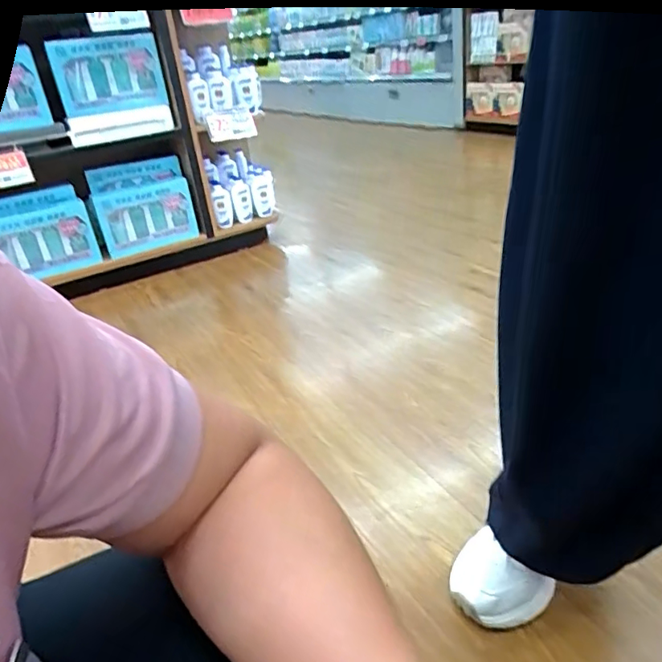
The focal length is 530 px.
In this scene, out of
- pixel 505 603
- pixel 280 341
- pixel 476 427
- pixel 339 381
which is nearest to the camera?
pixel 505 603

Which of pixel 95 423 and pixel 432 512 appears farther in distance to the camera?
pixel 432 512

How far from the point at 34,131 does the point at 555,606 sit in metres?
1.634

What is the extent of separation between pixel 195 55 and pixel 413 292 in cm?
107.6

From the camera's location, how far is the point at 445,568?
2.288ft

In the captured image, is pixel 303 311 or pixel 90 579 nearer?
pixel 90 579

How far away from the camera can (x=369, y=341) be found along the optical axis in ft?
4.126

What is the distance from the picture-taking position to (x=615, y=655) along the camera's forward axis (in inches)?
23.08

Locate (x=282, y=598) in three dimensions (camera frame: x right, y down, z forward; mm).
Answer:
(-23, 126, 250)

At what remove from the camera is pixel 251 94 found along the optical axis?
5.993 feet

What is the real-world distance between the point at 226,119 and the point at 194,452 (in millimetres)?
1690

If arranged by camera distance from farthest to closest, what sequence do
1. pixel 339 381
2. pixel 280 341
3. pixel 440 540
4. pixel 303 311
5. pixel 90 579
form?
pixel 303 311
pixel 280 341
pixel 339 381
pixel 440 540
pixel 90 579

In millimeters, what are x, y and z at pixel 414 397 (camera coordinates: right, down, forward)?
(160, 127, 1010)

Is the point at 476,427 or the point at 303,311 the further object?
the point at 303,311

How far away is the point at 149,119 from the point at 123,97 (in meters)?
0.105

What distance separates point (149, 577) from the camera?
38.0 centimetres

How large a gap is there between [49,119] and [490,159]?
6.096 ft

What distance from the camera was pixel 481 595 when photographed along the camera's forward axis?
608mm

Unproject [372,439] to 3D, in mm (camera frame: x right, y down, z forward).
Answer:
(74, 194, 951)

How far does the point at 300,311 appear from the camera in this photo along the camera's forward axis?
1.441 meters

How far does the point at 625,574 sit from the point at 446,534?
0.724 ft

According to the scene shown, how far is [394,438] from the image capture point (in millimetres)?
937

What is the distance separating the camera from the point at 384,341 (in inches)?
48.70
